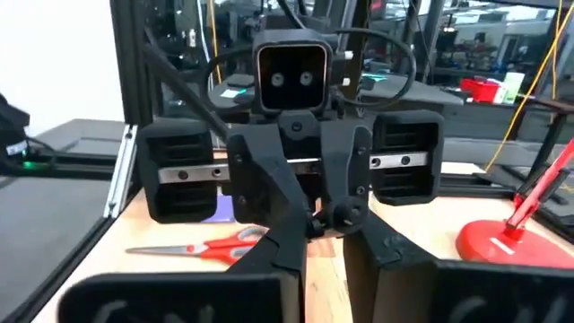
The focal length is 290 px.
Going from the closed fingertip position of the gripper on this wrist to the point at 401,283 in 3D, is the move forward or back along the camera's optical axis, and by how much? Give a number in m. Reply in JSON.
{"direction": "back", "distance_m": 0.060}

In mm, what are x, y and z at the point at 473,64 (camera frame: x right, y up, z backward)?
(2114, 1145, -3378)

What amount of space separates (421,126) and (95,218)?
45.1cm

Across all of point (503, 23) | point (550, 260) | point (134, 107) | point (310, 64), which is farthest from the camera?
point (503, 23)

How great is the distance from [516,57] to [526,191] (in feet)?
12.65

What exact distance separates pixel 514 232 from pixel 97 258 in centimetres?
56.0

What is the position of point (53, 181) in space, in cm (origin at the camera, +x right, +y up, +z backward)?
(-41.3, -3.4, -49.6)

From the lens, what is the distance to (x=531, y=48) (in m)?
3.25

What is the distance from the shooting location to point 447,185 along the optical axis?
23.65 inches

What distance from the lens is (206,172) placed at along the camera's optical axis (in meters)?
0.17

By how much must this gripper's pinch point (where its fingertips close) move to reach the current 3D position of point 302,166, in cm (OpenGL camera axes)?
(-0.5, 1.6, -5.0)

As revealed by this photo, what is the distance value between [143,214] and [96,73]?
2934 millimetres

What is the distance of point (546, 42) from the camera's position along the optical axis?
3.22 m

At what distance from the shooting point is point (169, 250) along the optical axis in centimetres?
37.3

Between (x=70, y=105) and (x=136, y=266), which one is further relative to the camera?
(x=70, y=105)

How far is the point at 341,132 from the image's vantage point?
0.495ft

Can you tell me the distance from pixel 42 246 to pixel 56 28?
2.99 meters

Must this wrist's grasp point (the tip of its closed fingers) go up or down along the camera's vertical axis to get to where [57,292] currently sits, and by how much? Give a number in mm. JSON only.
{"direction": "down", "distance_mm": 118}

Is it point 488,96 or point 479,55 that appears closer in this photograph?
point 488,96

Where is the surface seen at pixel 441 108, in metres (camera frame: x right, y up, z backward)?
(0.434, 0.157, -0.843)

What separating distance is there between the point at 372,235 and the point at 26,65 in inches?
137.11

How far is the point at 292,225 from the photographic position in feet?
0.27

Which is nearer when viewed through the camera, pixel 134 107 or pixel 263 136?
pixel 263 136

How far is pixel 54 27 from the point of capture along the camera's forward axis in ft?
8.08

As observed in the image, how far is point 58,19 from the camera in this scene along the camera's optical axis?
96.41 inches

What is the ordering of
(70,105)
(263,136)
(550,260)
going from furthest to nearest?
(70,105) > (550,260) > (263,136)

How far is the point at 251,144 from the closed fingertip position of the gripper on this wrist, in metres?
0.06
